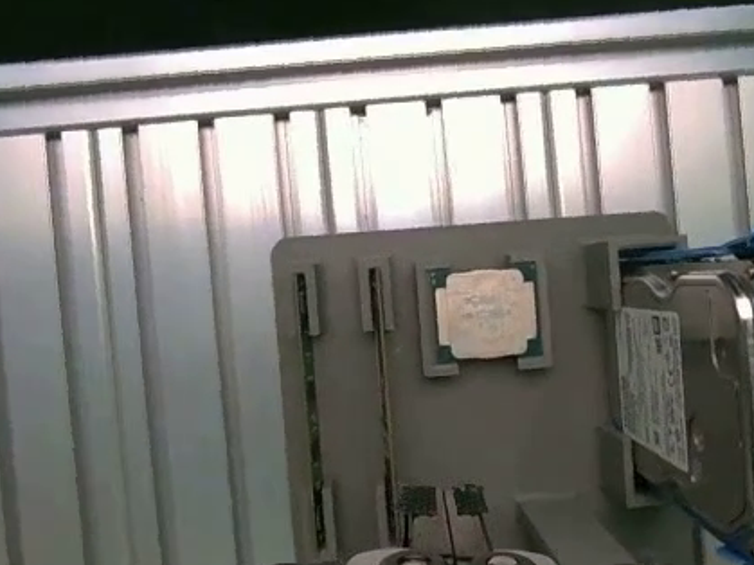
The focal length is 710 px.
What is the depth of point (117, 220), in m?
0.367
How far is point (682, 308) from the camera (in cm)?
26.5
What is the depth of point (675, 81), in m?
0.374
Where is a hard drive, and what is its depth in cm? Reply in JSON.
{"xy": [720, 420], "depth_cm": 24.3}
